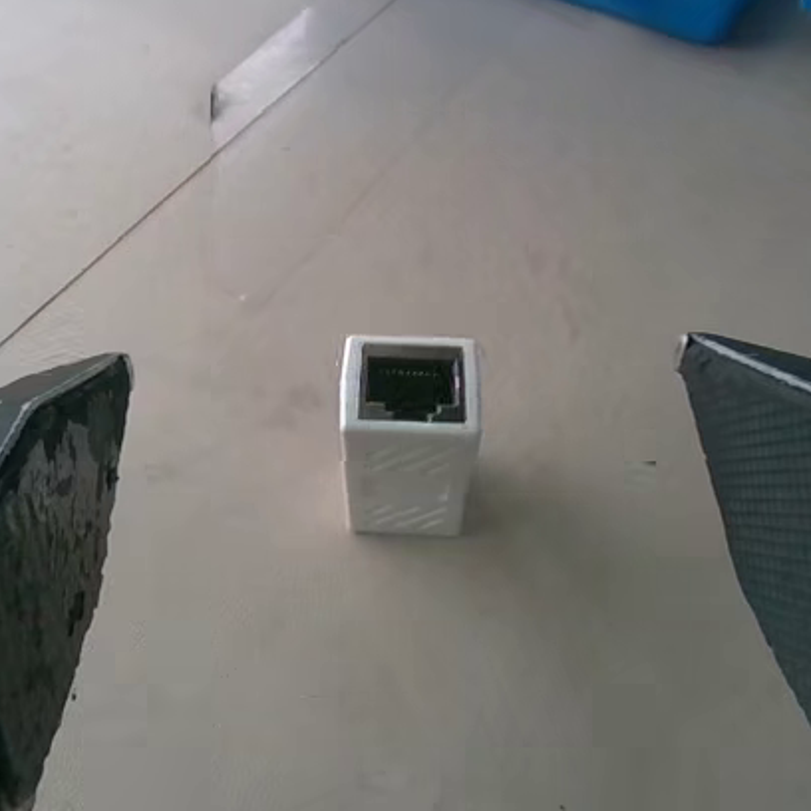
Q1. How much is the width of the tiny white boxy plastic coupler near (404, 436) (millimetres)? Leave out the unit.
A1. 20

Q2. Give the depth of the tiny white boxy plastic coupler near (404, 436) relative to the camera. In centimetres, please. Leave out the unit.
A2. 11.7

